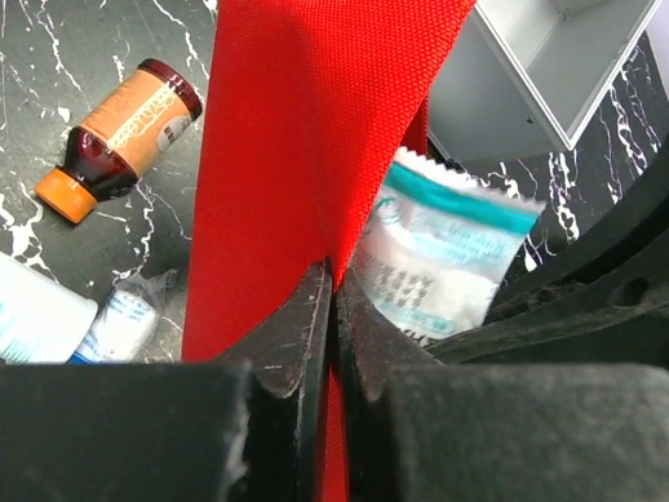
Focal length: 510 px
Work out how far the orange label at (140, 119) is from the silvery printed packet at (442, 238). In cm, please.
Looks like 20.4 cm.
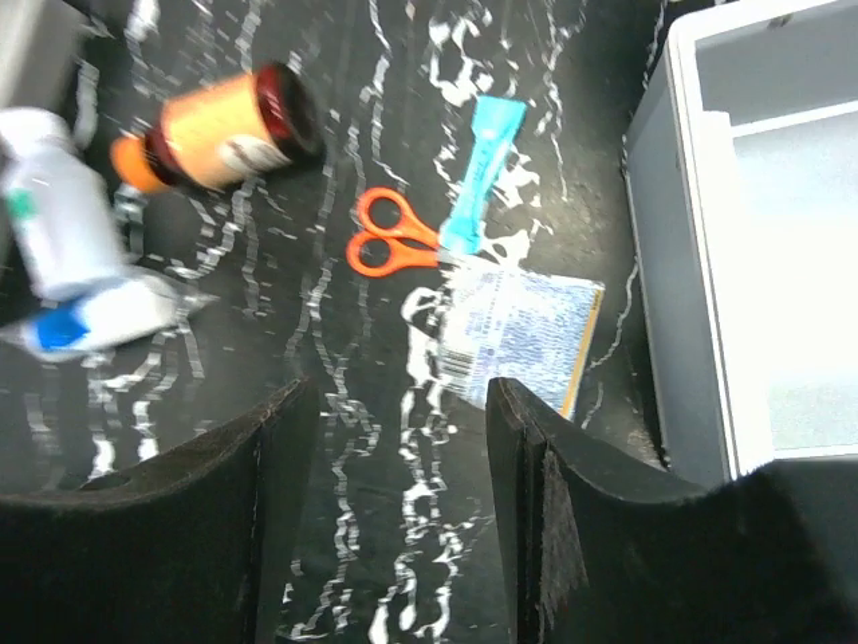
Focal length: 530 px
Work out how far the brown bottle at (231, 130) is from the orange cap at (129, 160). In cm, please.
Looks like 6.5 cm.
